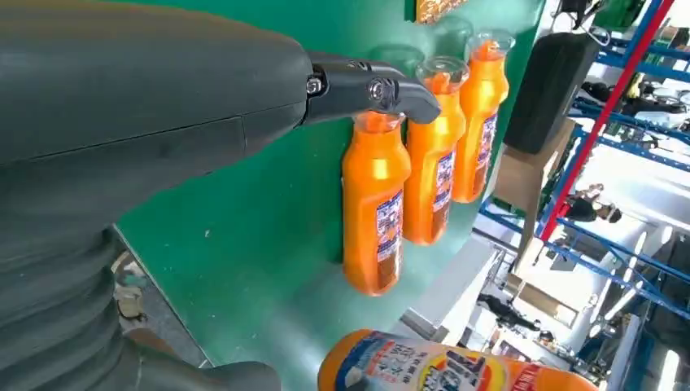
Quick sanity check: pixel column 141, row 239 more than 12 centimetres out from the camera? Yep.
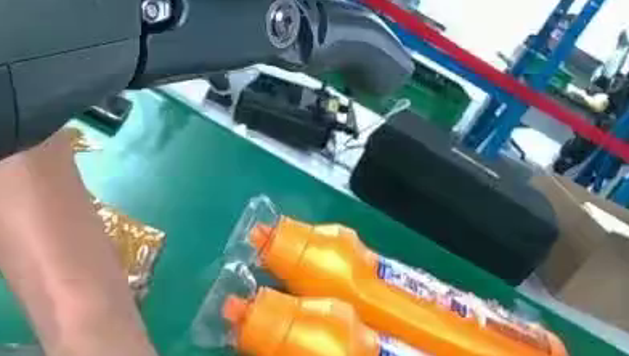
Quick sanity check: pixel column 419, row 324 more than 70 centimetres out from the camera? Nope.
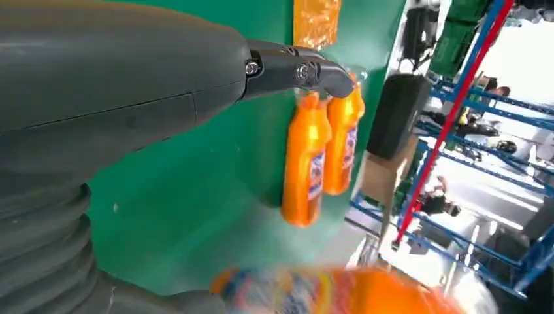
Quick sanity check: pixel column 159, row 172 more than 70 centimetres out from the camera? Nope.
